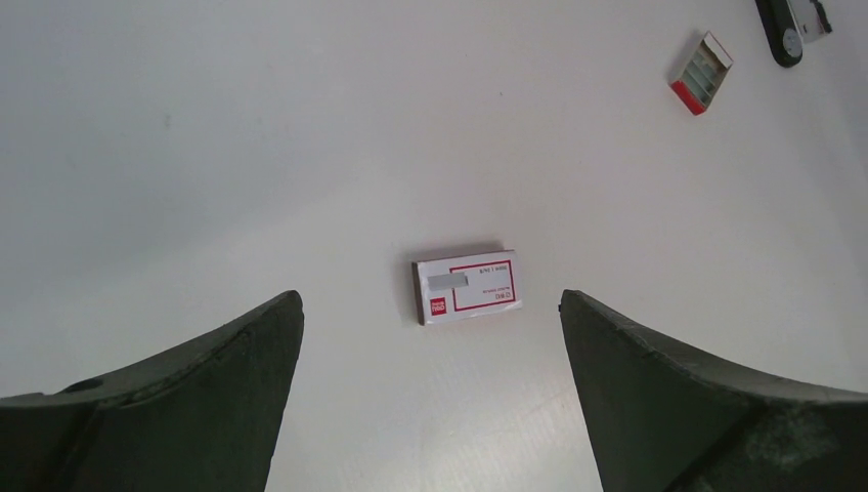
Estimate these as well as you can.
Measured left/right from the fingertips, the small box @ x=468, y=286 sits 2.2 cm right.
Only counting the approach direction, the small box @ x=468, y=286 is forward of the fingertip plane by 7.8 cm.
